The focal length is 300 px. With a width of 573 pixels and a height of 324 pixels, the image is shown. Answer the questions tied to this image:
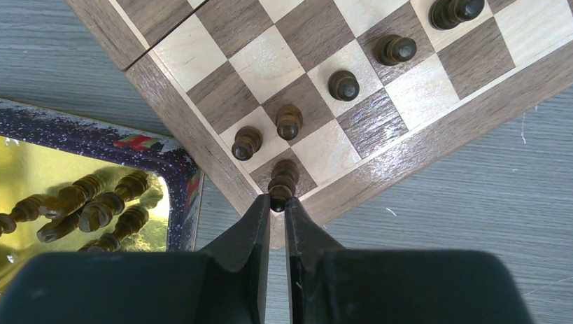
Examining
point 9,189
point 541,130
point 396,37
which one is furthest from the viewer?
point 9,189

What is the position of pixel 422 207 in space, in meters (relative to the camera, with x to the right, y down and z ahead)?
(0.096, 0.032, 0.214)

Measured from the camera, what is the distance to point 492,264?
0.032 meters

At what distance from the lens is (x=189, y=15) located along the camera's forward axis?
0.157m

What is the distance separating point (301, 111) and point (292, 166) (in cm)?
3.2

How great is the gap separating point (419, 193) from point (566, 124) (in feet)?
0.319

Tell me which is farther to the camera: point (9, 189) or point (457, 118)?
point (9, 189)

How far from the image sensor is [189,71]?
0.542 feet

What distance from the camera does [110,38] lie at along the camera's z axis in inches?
6.36

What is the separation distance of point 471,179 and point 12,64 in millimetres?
314

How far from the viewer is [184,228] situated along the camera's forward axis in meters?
0.180

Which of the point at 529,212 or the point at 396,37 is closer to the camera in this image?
the point at 396,37

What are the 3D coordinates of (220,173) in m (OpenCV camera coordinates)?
(-0.041, 0.007, 0.184)

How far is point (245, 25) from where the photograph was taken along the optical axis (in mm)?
157

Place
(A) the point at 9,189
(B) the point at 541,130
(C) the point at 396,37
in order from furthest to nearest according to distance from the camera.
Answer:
(A) the point at 9,189, (B) the point at 541,130, (C) the point at 396,37

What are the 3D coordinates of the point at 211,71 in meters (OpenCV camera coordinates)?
(-0.041, -0.050, 0.165)

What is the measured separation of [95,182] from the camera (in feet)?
0.692

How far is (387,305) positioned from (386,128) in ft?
0.502

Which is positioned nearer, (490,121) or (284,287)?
(490,121)

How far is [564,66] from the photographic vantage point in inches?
6.21

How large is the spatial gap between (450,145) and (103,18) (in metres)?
0.203

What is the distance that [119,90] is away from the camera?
196mm

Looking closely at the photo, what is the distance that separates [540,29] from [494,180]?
96 millimetres
